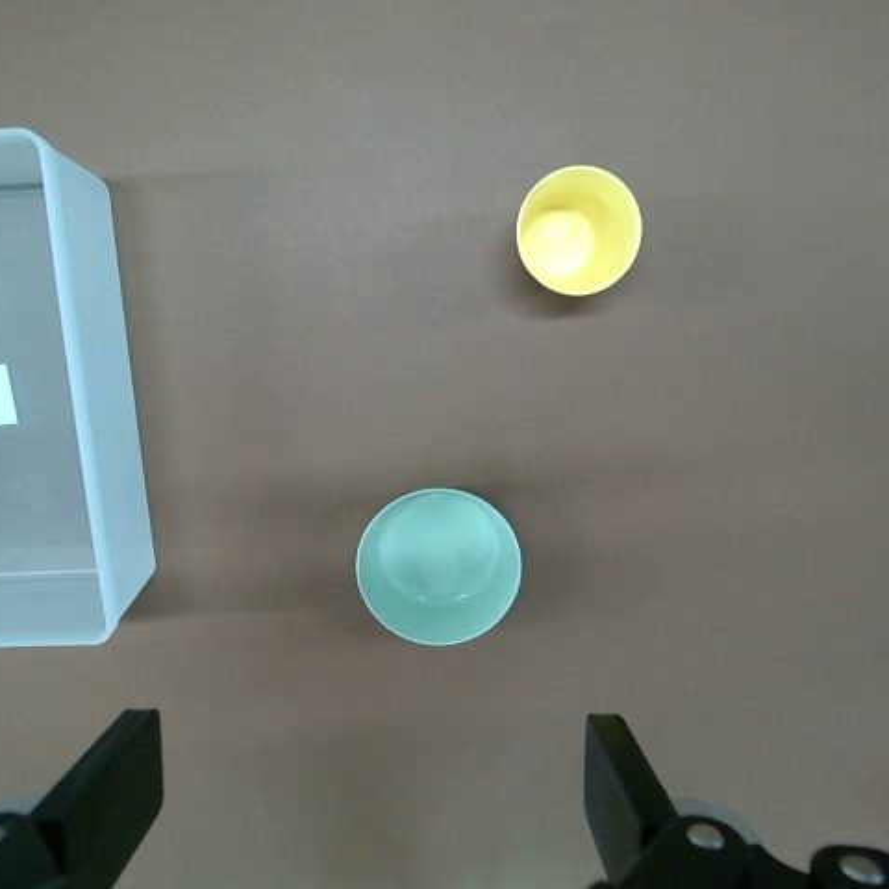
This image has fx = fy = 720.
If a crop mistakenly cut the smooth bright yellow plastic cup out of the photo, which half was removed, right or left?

Right.

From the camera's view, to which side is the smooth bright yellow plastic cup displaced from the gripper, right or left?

Right.

